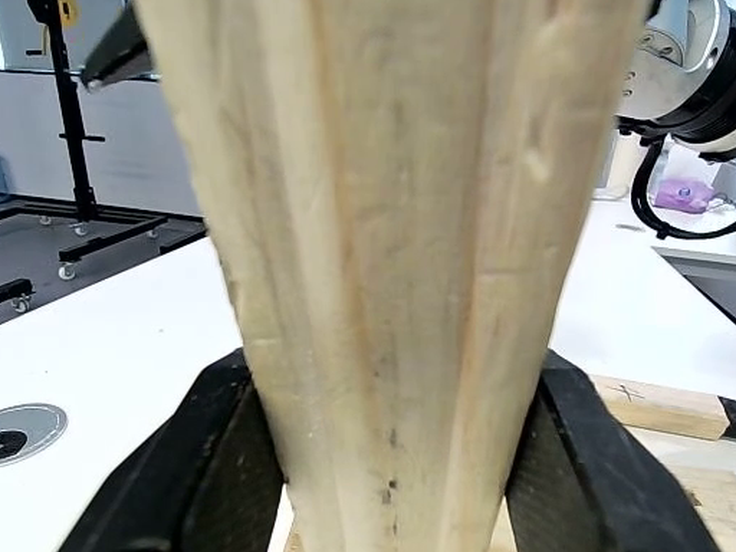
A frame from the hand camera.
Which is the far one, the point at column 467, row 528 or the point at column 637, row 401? the point at column 637, row 401
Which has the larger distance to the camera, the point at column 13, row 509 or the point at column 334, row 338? the point at column 13, row 509
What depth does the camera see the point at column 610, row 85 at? around 43 millimetres
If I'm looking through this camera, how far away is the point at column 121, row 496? around 54 millimetres
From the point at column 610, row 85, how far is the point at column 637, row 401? around 341 millimetres
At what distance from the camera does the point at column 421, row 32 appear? around 41 millimetres
